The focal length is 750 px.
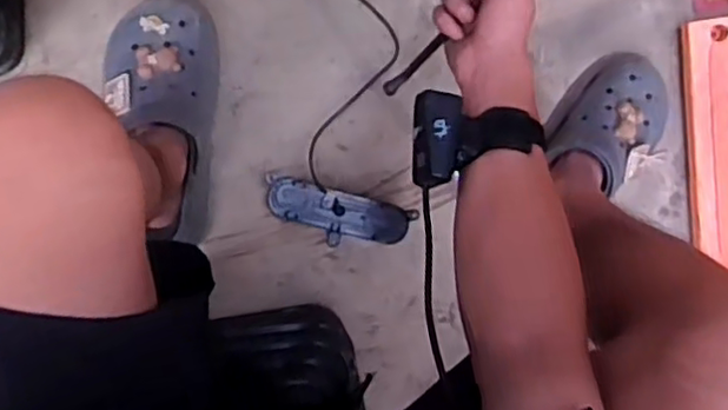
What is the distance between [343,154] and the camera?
84.2 centimetres

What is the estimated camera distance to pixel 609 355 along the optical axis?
1.565 ft

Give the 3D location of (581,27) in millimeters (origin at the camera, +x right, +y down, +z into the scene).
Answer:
(251, -205, 869)

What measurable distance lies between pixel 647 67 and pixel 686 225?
19.6 centimetres

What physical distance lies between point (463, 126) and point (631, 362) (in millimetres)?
207

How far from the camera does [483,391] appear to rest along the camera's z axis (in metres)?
0.49

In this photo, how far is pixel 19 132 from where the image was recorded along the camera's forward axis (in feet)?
1.19

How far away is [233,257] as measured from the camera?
82.7 centimetres

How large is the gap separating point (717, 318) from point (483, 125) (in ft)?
0.70

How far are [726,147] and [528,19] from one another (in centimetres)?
40.6

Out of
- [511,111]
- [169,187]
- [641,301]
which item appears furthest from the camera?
[169,187]

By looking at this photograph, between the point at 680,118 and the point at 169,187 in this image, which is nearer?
the point at 169,187

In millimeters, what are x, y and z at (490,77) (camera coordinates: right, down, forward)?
(97, -98, 576)

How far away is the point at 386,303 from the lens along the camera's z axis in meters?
0.84

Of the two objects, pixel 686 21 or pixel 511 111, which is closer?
pixel 511 111

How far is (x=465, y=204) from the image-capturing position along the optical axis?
55.4 centimetres

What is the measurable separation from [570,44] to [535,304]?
46.4 centimetres

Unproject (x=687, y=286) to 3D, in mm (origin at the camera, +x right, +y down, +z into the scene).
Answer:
(201, 51, 468)

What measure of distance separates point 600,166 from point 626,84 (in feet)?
0.34

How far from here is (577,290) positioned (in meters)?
0.49

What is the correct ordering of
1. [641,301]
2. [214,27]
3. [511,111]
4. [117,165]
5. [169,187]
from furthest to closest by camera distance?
1. [214,27]
2. [169,187]
3. [511,111]
4. [641,301]
5. [117,165]

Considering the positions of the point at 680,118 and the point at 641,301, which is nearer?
the point at 641,301

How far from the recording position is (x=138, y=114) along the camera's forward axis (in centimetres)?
73.0
